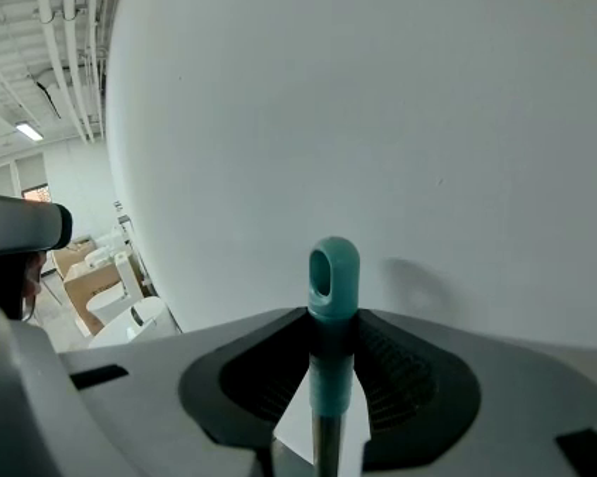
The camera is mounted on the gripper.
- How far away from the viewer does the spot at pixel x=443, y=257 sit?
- I'd estimate 7.5 cm.
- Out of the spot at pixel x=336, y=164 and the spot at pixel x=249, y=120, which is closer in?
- I'd say the spot at pixel x=336, y=164.
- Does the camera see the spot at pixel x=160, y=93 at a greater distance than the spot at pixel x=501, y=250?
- yes
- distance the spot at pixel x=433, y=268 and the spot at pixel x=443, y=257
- Estimated: 0.7 cm.
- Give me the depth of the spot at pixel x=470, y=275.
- Estimated at 6.9 cm.
